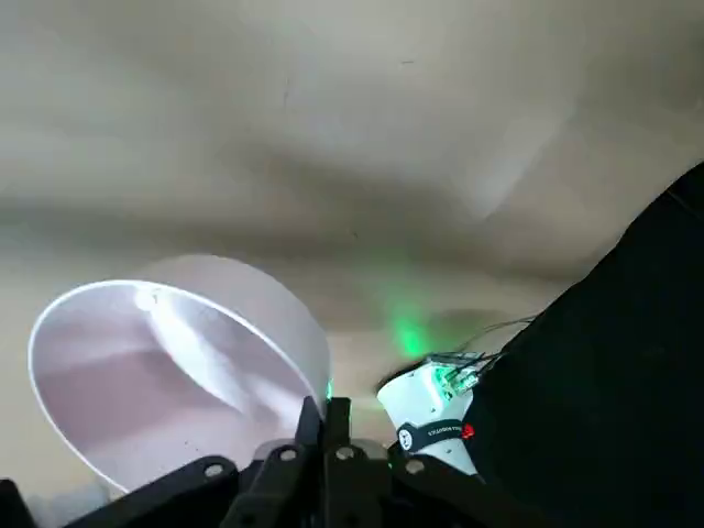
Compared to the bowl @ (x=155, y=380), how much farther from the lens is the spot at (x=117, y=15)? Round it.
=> 7 centimeters
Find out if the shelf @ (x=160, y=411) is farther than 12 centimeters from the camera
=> not visible
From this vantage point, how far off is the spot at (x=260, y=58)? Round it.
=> 33 centimeters
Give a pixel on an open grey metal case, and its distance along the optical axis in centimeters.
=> no open grey metal case in view
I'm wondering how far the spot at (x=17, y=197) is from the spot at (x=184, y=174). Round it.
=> 13 centimeters
